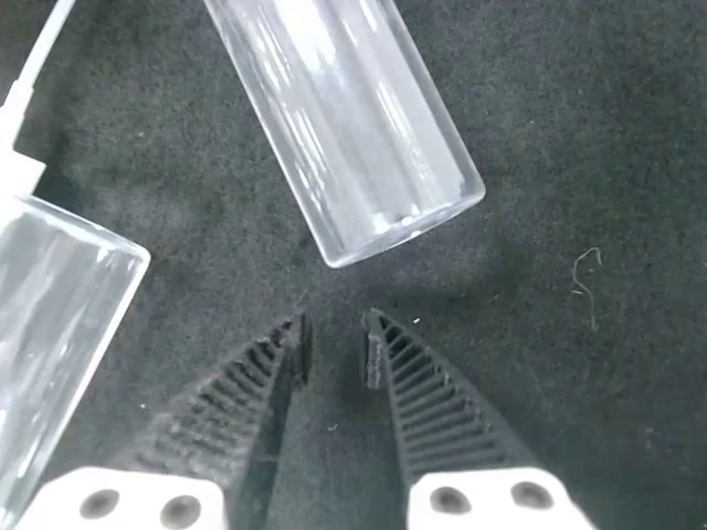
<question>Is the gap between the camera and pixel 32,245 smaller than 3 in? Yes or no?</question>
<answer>No.</answer>
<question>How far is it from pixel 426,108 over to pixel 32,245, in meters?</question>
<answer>0.114 m.</answer>
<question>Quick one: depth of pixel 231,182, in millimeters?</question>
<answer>141 mm.</answer>
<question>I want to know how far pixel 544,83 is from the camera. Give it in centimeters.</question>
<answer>14.4 cm.</answer>
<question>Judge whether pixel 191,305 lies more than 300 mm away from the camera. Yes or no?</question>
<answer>No.</answer>
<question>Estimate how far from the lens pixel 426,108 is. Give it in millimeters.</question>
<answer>141 mm.</answer>
